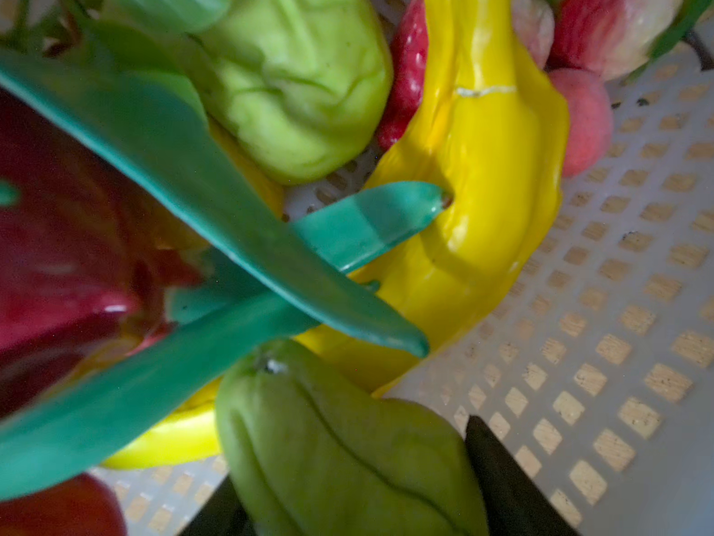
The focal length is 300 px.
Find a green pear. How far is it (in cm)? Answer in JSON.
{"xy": [302, 461], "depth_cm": 5.9}
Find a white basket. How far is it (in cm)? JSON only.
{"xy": [626, 371], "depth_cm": 8.4}
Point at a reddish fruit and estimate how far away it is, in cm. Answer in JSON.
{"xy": [581, 87], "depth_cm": 10.7}
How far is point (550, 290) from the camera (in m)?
0.114
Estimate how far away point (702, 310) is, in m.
0.077
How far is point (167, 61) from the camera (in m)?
0.071
